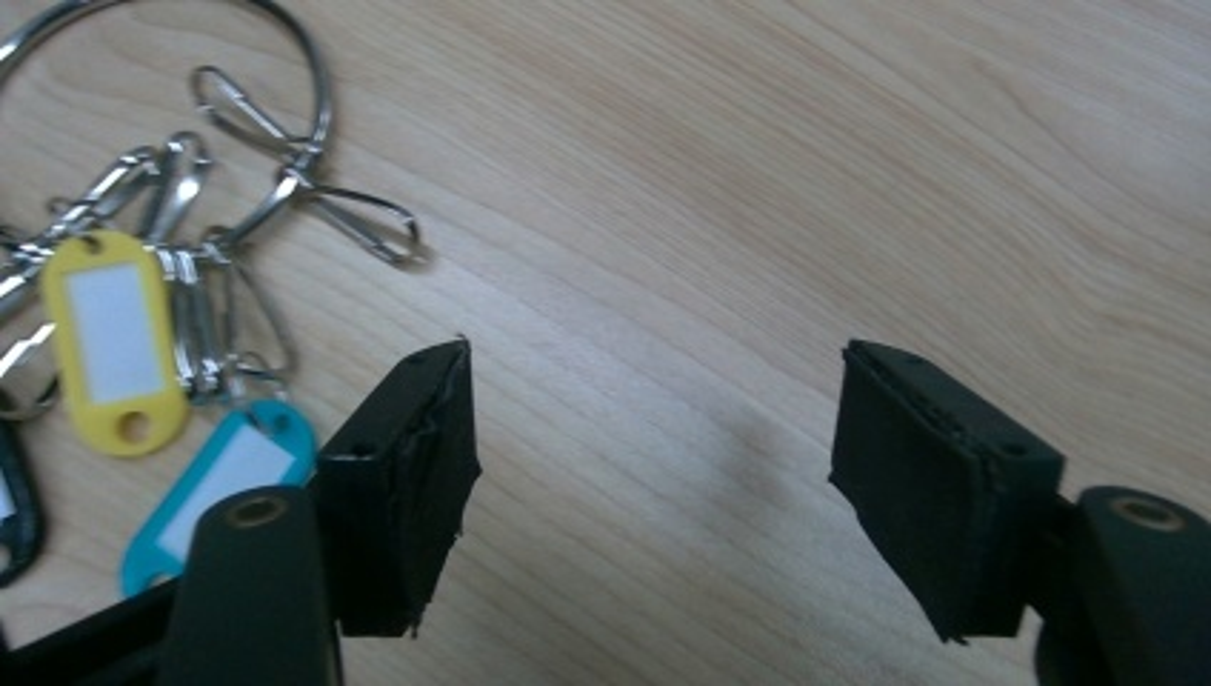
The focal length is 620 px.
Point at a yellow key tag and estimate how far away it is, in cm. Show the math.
Location: (104, 281)
Edge pixels: (91, 232), (138, 453)
Apparent size = sqrt((138 - 91)^2 + (453 - 232)^2) = 226 px
Actual size ≈ 4.7 cm
Depth = focal length * actual size / apparent size = 620 * 4.7 / 226 = 12.9 cm
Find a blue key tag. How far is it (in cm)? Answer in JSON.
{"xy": [258, 450], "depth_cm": 12.5}
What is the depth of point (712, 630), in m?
0.124
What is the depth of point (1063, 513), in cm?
6.6
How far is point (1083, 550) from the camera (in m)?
0.060
